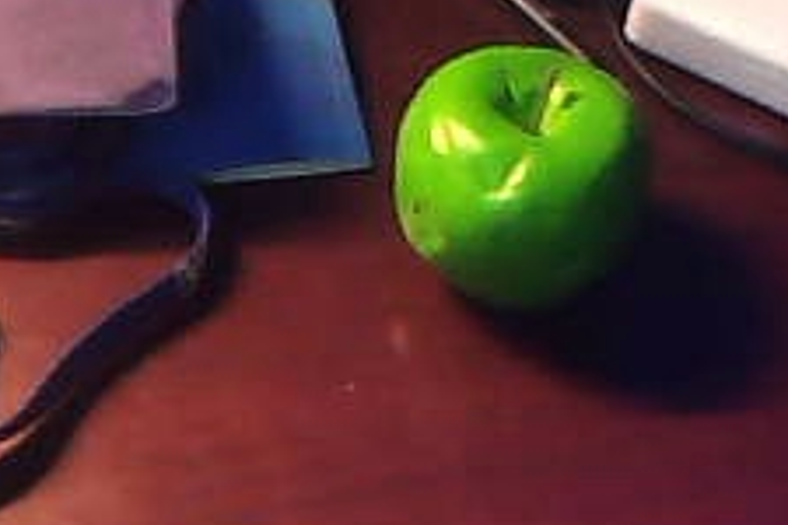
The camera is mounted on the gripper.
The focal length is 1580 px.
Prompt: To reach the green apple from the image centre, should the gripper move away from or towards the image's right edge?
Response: towards

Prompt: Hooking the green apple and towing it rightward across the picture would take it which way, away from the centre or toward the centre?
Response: away from the centre

